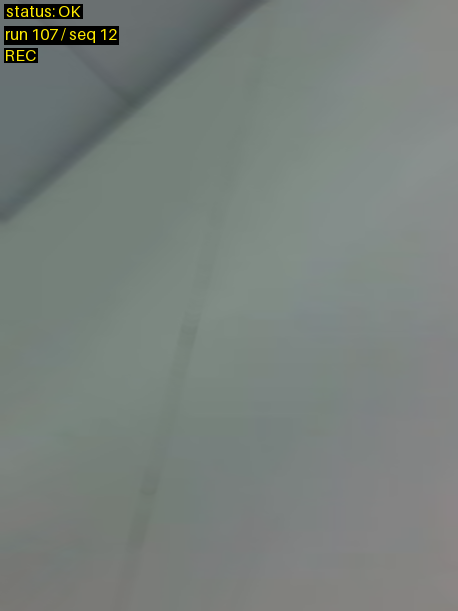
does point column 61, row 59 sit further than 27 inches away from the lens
Yes
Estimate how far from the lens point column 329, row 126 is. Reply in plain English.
Somewhere near 25.9 inches.
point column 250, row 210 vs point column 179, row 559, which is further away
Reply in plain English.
The farther one is point column 250, row 210.
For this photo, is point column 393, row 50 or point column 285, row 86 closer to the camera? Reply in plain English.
That would be point column 393, row 50.
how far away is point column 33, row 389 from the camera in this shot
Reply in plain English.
I'd say 29.3 inches.
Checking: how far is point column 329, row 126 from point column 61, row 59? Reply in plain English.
That's roughly 18.9 inches.
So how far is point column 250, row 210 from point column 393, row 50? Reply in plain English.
Just about 4.9 inches.
